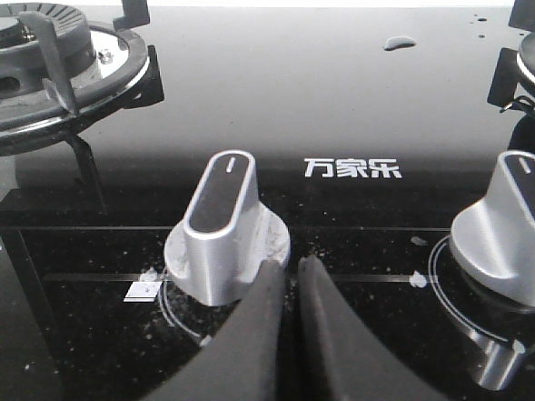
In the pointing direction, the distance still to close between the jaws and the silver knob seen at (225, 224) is 1.6 centimeters.
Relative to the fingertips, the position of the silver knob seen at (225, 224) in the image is higher.
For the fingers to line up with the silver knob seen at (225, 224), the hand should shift 1.8 centimeters to the left.
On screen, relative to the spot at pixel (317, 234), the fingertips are lower.
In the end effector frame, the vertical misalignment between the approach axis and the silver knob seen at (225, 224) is 1.1 centimeters up.
